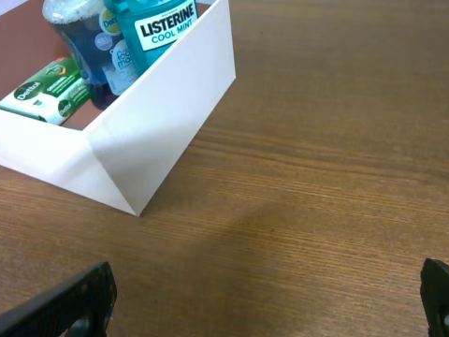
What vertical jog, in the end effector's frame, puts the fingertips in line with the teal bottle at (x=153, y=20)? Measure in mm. 78 millimetres up
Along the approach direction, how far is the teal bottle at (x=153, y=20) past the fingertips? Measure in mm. ~187 millimetres
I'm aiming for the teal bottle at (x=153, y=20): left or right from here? Left
